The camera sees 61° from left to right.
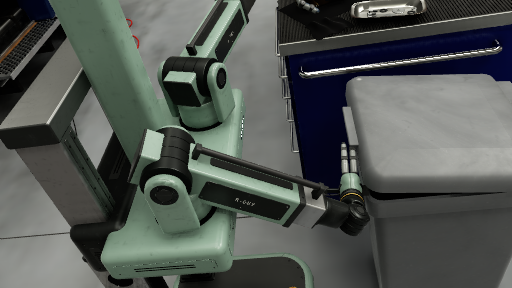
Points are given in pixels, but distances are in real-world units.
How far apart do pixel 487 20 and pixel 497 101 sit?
0.317 metres

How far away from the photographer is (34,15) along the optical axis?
4019 millimetres

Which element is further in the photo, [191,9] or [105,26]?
[191,9]

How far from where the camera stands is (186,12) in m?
4.474

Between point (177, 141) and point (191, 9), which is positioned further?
point (191, 9)

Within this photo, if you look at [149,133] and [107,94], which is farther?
[107,94]

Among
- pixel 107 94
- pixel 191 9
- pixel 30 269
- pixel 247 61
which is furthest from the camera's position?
pixel 191 9

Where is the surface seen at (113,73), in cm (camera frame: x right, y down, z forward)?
(-30.0, -14.9, 92.2)

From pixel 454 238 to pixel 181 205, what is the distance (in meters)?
0.845

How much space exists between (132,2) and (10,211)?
3.068 metres

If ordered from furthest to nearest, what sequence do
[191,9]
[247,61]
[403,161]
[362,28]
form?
[191,9], [247,61], [362,28], [403,161]

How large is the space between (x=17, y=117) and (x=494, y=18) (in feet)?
4.618

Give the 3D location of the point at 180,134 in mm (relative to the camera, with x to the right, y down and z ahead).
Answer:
(-158, -20, 916)

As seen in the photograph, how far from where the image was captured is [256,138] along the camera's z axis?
2761 mm

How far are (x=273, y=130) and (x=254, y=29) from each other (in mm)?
1466

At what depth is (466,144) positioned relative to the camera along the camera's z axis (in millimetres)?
1140

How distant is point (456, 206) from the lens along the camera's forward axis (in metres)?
1.149

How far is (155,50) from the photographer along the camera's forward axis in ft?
12.949

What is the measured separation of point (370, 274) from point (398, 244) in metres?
0.683

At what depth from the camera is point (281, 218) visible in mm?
972

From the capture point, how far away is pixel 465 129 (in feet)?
3.887

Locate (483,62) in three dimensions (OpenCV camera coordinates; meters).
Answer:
(0.799, -0.286, 1.536)

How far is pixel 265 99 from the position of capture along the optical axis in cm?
306.5
